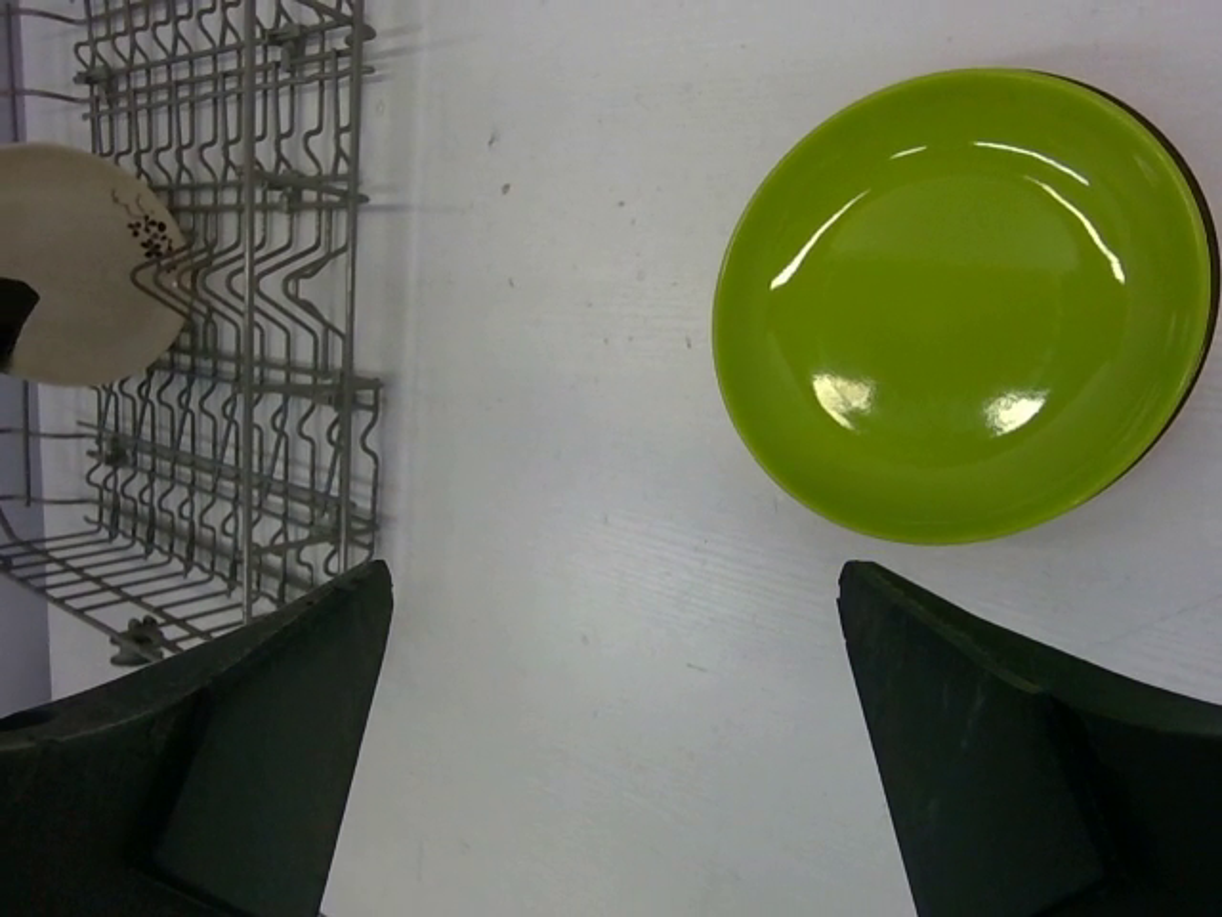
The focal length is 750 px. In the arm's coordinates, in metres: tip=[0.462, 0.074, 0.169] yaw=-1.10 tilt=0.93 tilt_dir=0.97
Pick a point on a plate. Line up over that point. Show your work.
Plate: at (969, 281)
Spot straight below the gripper: (822, 508)
Offset right in the picture ≈ 0.043 m
Offset up in the picture ≈ 0.077 m
Picture right, in the arm's axes = (cos(yaw), sin(yaw)) = (cos(-1.10), sin(-1.10)) = (0.454, -0.891)
Picture up, in the arm's axes = (-sin(yaw), cos(yaw)) = (0.891, 0.454)
Move = offset right * picture right + offset up * picture up = 0.043 * (0.454, -0.891) + 0.077 * (0.891, 0.454) = (0.088, -0.003) m
Target = tip + move = (0.462, 0.074) + (0.088, -0.003) = (0.550, 0.071) m
Length of the move = sqrt(0.088^2 + (-0.003)^2) = 0.088 m
Lined up before the move (within 0.02 m)? 0.088 >= 0.02, so no
